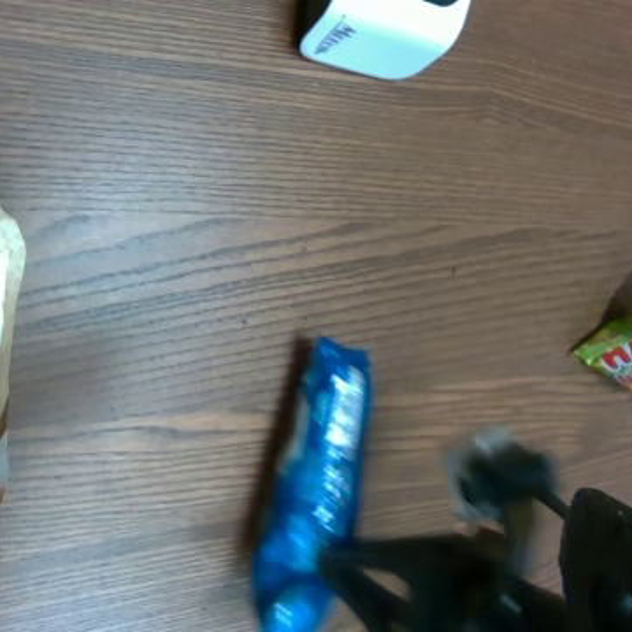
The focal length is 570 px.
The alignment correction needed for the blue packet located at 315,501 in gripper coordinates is 3.7 centimetres right and 17.0 centimetres down.
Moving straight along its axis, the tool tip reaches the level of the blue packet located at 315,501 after 18.1 centimetres.
